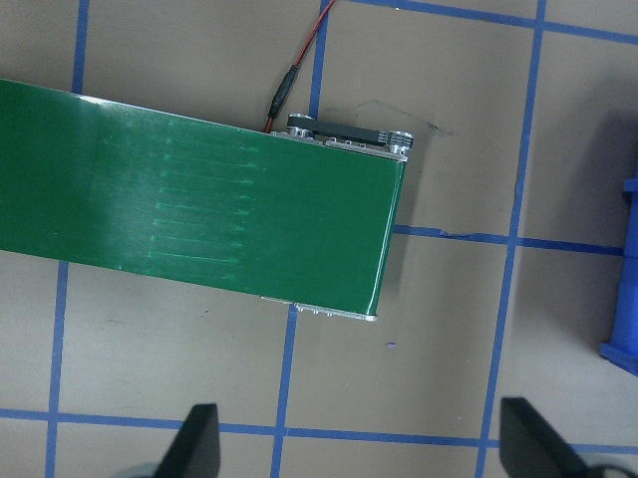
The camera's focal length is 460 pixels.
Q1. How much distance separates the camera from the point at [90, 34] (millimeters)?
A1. 466mm

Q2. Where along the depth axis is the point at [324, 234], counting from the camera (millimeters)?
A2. 433mm

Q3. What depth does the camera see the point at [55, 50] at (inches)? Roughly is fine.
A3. 18in

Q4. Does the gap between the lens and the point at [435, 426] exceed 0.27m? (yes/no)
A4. yes

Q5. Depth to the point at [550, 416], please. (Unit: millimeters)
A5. 546mm

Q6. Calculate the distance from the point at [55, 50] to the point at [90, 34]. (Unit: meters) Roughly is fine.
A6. 0.04m

